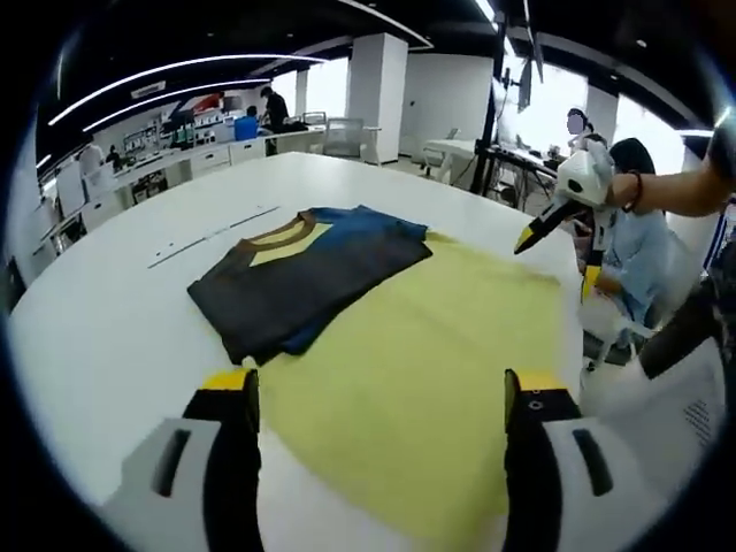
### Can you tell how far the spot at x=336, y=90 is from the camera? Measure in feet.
14.5 ft

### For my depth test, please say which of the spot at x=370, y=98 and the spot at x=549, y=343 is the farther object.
the spot at x=370, y=98

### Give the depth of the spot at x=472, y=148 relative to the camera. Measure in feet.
6.4 ft

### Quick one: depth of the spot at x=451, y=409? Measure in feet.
0.5 ft

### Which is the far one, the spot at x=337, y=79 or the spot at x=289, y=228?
the spot at x=337, y=79

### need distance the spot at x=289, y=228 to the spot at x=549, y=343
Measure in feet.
1.3 ft

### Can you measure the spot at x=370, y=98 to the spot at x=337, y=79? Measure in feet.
5.6 ft

